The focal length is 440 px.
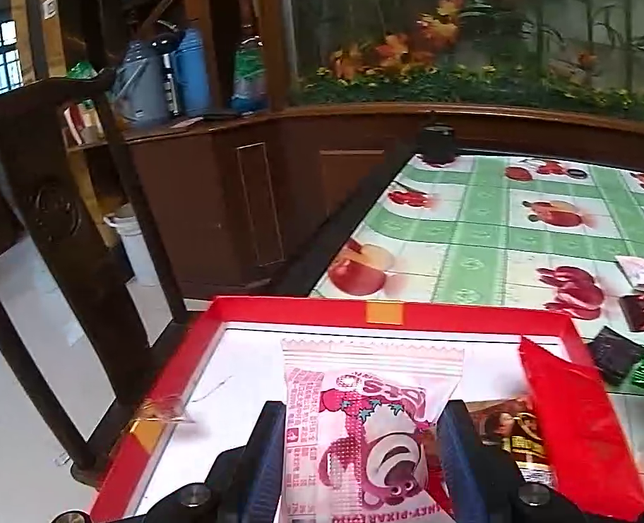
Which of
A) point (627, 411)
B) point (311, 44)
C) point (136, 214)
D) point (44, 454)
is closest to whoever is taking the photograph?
point (627, 411)

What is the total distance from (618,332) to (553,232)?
0.183 metres

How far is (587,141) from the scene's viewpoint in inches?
45.75

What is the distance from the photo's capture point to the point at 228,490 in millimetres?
76

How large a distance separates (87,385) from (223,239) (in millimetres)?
781

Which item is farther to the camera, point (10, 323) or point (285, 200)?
point (285, 200)

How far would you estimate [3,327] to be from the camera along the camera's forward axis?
42.0 centimetres

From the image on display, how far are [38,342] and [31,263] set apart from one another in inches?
45.87

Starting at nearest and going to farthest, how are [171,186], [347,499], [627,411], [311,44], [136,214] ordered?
[347,499]
[627,411]
[136,214]
[311,44]
[171,186]

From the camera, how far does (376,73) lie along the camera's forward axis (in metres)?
1.364

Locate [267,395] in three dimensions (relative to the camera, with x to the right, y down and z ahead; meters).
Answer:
(-0.035, 0.083, 0.261)

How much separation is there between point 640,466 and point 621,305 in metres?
0.175

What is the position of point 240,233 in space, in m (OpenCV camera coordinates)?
(-0.307, -0.108, 1.617)

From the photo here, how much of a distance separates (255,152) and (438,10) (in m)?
0.794

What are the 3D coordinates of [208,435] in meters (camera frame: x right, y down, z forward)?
(-0.068, 0.099, 0.234)

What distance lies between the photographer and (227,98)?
1.548 metres

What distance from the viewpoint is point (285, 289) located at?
379 mm

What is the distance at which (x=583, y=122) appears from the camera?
1.138 meters

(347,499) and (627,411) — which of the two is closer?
(347,499)

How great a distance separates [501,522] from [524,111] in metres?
1.393

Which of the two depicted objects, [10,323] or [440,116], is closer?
[10,323]

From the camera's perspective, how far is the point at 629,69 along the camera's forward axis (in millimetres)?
1076

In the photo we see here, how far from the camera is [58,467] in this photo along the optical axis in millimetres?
1101
